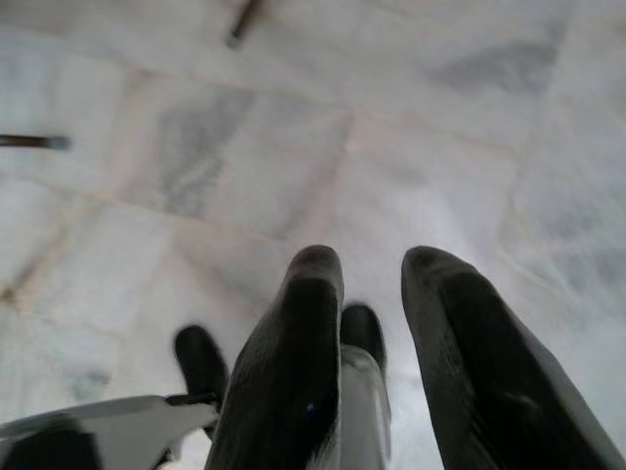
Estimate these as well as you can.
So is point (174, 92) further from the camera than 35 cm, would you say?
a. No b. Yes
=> b
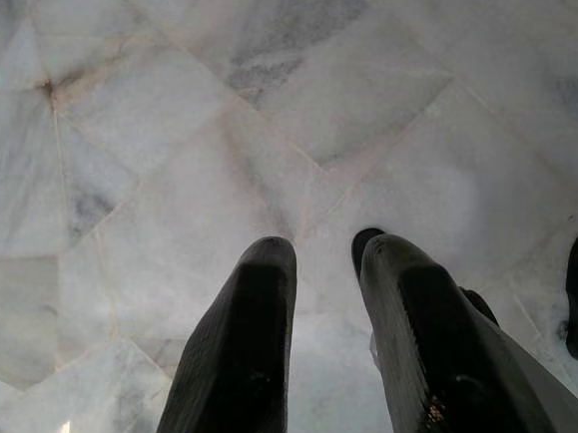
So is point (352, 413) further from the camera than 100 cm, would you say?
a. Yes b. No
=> b
